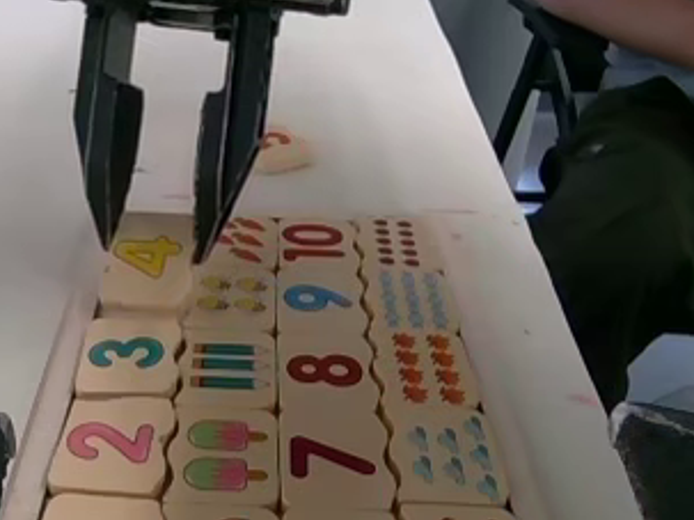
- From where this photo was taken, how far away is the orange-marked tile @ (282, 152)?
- 15.3in
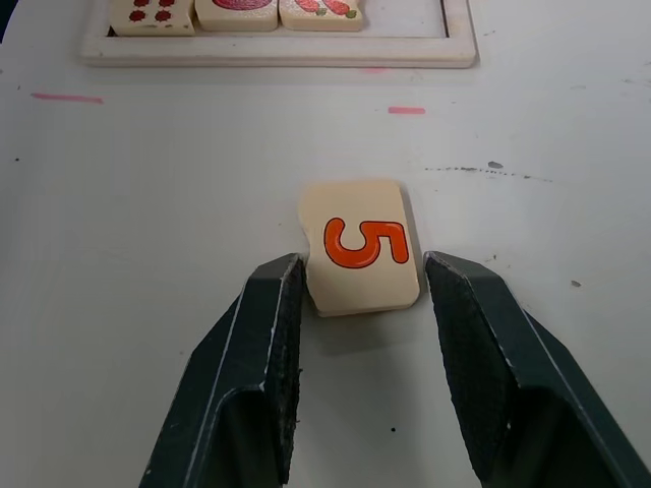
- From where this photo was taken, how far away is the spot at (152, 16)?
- 5.1in
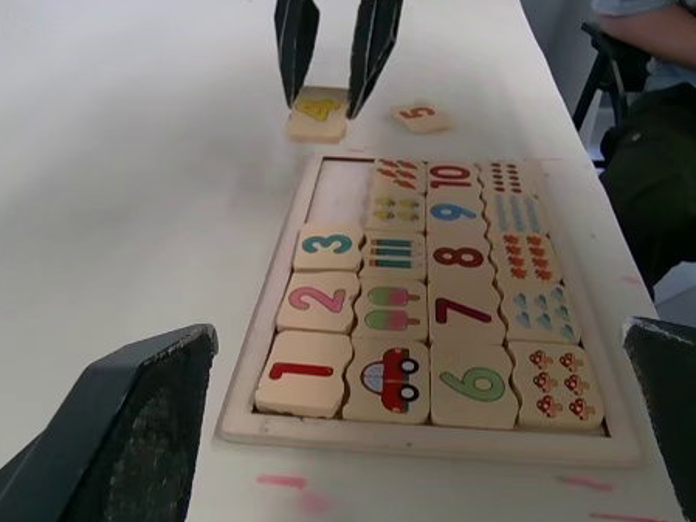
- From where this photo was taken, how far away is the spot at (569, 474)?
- 7.1in
